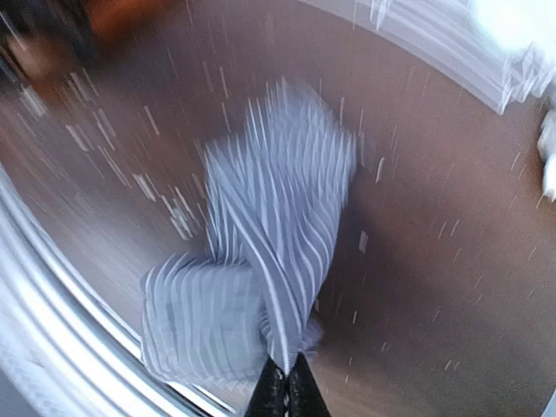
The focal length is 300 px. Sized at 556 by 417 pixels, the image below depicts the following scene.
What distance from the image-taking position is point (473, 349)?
0.238 meters

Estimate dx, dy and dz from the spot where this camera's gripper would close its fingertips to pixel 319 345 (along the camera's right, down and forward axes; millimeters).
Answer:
(31, 67, 146)

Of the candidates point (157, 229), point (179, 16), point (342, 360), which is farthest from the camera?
point (179, 16)

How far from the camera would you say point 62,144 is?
27.4 centimetres

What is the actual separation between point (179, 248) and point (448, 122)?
0.327m

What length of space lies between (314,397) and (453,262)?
257mm

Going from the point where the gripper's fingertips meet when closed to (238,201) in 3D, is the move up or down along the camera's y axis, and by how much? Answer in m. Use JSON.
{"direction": "up", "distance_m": 0.059}

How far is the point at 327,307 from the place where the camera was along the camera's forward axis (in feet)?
0.810

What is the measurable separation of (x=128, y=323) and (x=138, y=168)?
0.151m

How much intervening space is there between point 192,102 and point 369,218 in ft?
0.713

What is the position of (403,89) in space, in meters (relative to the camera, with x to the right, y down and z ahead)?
(0.145, -0.140, 0.312)

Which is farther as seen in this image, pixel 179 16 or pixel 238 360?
pixel 179 16

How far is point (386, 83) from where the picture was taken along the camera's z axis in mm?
312

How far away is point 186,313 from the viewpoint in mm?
231

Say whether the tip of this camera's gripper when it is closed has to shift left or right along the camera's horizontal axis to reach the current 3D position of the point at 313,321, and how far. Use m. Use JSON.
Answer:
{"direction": "right", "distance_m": 0.026}

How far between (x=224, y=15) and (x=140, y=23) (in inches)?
4.70

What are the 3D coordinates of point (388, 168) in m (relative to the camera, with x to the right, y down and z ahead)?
(0.108, -0.038, 0.284)

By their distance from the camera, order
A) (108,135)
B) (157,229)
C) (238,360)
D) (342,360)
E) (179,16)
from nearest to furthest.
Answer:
(238,360), (342,360), (157,229), (108,135), (179,16)

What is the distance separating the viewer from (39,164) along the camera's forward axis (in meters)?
0.267

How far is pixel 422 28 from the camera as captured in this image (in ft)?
1.122

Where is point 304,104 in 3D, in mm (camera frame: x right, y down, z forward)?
(23, -105, 292)

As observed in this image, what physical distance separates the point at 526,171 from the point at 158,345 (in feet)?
1.551

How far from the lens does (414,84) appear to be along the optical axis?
0.316 m

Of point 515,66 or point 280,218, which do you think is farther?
point 515,66

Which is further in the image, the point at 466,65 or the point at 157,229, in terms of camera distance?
the point at 466,65

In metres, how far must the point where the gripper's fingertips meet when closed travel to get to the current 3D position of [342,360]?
0.173

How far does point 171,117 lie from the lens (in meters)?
0.287
